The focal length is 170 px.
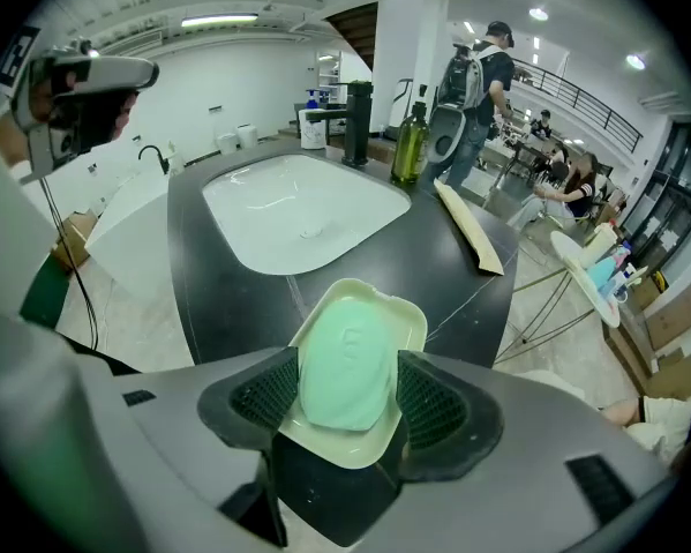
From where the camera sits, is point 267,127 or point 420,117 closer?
point 420,117

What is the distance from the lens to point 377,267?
0.189 metres

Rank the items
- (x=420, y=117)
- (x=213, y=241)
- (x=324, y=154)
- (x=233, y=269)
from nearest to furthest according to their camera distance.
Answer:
(x=233, y=269) < (x=213, y=241) < (x=420, y=117) < (x=324, y=154)

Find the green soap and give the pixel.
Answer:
[348,361]

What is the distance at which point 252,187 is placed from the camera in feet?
0.960

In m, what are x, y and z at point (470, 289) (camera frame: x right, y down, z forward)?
(0.145, 0.016, 0.179)

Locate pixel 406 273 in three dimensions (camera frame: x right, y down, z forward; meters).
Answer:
(0.067, -0.003, 0.186)

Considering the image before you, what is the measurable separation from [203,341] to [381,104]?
3.459 meters

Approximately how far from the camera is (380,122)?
2.292 meters

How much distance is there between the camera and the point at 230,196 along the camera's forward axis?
272mm

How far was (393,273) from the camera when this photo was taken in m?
0.185

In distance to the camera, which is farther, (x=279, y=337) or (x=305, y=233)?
(x=305, y=233)

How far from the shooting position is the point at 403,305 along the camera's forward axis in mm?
148

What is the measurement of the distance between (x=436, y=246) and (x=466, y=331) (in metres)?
0.116

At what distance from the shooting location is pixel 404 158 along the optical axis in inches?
11.79

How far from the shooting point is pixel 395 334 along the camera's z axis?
14.0cm

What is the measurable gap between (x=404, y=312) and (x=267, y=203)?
256 millimetres

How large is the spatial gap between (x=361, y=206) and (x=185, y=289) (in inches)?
10.32

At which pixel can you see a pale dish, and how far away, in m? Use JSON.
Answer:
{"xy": [405, 312], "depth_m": 0.148}
